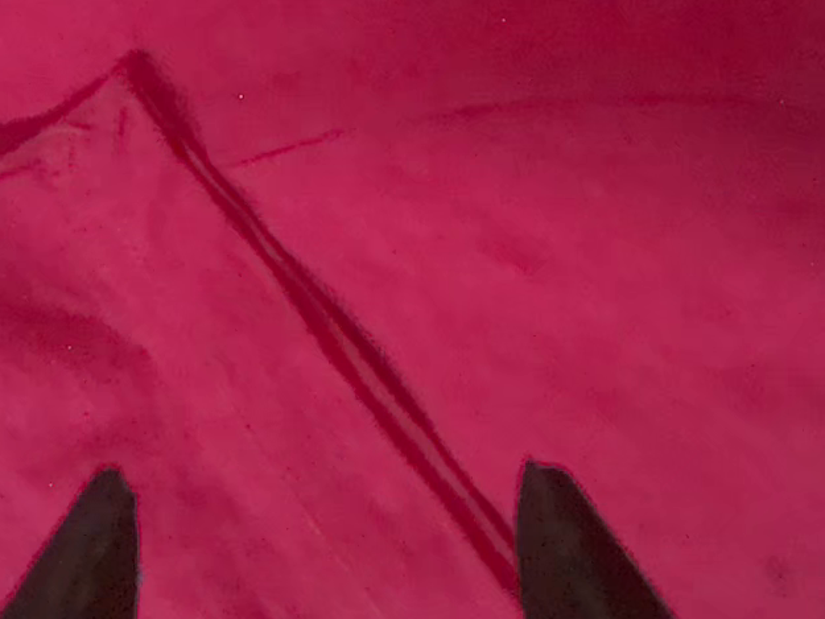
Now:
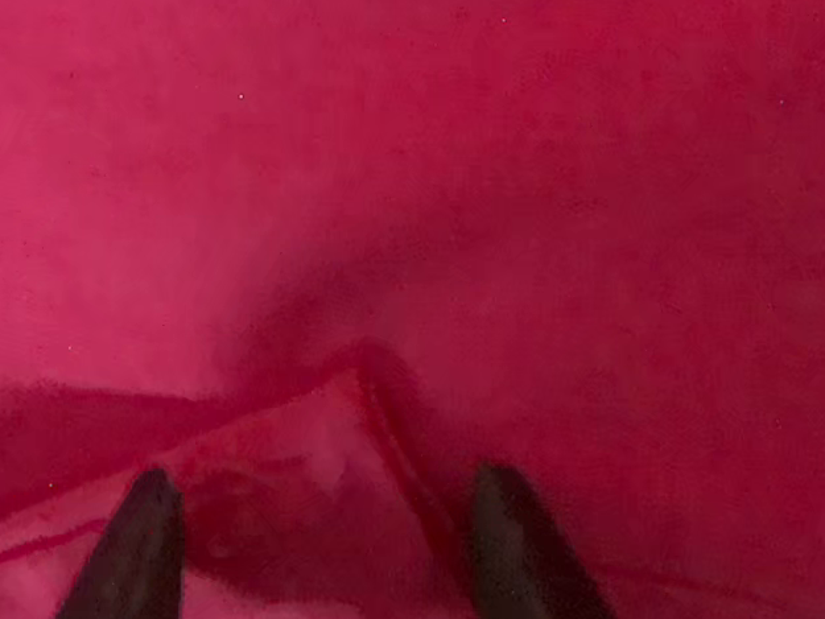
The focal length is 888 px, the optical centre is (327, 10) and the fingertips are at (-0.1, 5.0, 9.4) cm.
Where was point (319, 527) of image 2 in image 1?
[114, 162]
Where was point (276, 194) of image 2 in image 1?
out of view
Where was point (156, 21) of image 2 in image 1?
out of view
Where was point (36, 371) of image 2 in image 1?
out of view
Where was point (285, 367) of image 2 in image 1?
[88, 80]
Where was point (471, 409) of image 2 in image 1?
[198, 74]
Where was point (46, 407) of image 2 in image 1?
out of view
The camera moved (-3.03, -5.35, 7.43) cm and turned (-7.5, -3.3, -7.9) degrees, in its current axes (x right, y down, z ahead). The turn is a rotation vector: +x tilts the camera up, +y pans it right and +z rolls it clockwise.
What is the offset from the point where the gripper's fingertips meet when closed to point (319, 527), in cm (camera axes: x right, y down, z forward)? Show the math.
In image 1: (114, 162)
Lens distortion: small
With the camera's turn undone = (114, 162) rotated by (7.5, 3.3, 7.9) degrees = (159, 17)
Shift in y = 17 − 527 = -510 px
Pixels from centre = 17 − 10 = 7 px
Depth = (focal length × move down − pixels from centre × move ahead) ÷ shift = (888 × (-5.35) − 7 × 7.43) ÷ (-510) = (-4750.8 − 52.01) ÷ (-510) = -4802.81 ÷ (-510) = 9.4 cm
Right of the camera ≈ -0.1 cm
Down from the camera ≈ 5.1 cm
From the fingertips = (right, down, depth) − fingertips = (-0.1, 5.1, 9.4) − (-0.1, 5.0, 9.4) = (0.0, 0.1, 0.0) cm
Between the fingers? yes
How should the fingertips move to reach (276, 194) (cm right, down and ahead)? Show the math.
In image 1: out of view, so can't triangulate
Estimated depth ≈ 9.8 cm
Right of the camera = (x − centre x) × depth ÷ focal length = (276 − 327) × 9.8 ÷ 888 = -0.6 cm
Down from the camera = (y − centre y) × depth ÷ focal length = (194 − 10) × 9.8 ÷ 888 = 2.0 cm
From the fingertips = (right, down, depth) − fingertips = (-0.6, 2.0, 9.8) − (-0.1, 5.0, 9.4) = (-0.5, -3.0, 0.4) cm
Between the fingers? no
